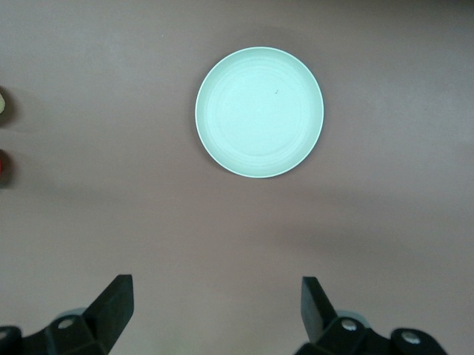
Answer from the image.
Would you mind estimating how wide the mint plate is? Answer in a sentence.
Width-wise, the mint plate comes in at 0.227 m.

